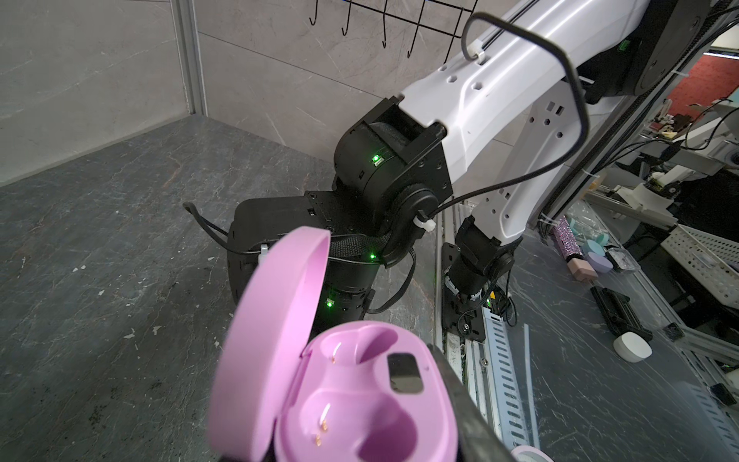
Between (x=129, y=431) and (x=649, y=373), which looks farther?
(x=649, y=373)

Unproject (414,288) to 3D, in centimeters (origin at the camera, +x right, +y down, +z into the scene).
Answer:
(8.1, 11.7, 46.3)

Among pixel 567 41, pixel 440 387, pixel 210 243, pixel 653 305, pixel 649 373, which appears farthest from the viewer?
pixel 653 305

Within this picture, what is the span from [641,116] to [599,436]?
566 mm

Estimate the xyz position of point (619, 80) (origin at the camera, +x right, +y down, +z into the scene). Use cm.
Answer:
(22.0, -11.3, 22.6)

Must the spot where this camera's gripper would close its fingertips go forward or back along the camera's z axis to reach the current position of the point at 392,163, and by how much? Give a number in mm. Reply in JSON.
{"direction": "forward", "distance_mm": 71}

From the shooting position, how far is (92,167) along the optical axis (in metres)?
0.47

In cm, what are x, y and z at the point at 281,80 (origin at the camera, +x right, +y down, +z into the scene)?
(-23.1, -34.1, 68.1)

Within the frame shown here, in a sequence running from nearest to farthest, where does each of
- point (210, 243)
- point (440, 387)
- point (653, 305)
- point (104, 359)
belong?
1. point (440, 387)
2. point (104, 359)
3. point (210, 243)
4. point (653, 305)

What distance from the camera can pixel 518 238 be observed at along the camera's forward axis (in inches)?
14.76

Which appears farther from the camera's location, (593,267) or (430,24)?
(593,267)

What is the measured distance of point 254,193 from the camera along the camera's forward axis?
0.54 metres

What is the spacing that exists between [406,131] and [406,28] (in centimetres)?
50.2

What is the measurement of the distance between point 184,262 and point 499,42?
455 millimetres

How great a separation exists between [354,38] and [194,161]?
44.0cm

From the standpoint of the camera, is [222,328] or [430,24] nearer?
[222,328]

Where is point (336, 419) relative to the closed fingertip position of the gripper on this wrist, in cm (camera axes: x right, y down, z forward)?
(-0.6, -1.2, -4.1)

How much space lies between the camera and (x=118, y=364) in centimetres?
28.1

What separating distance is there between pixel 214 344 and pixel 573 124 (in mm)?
463

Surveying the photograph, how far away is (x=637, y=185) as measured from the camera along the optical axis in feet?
3.40

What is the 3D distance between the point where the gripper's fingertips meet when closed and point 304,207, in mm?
117

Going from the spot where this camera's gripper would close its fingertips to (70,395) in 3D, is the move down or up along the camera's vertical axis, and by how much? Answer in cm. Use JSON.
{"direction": "down", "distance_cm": 11.1}

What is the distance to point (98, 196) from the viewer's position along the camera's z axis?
0.43m

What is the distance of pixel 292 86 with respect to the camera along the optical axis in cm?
68.4

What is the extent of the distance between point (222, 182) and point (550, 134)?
565 mm

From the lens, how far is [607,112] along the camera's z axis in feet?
0.85

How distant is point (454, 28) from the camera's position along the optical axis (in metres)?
0.53
